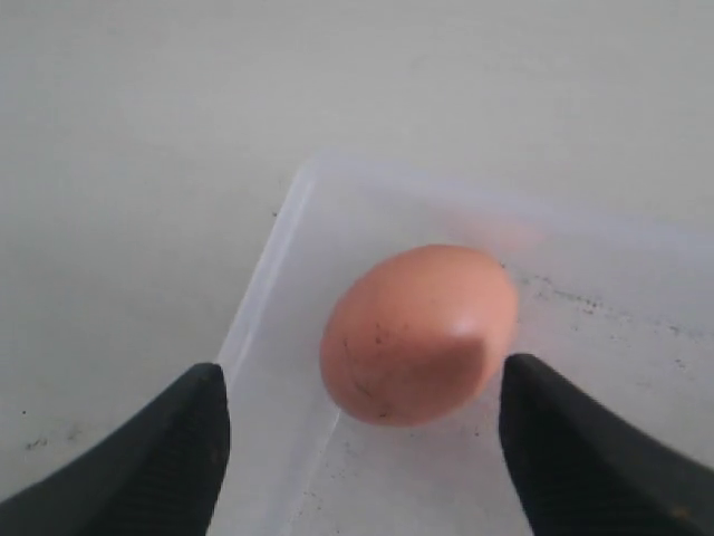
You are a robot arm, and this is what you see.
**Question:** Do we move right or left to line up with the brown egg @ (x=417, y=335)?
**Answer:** right

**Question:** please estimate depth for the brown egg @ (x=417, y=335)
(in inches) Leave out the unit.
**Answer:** 5

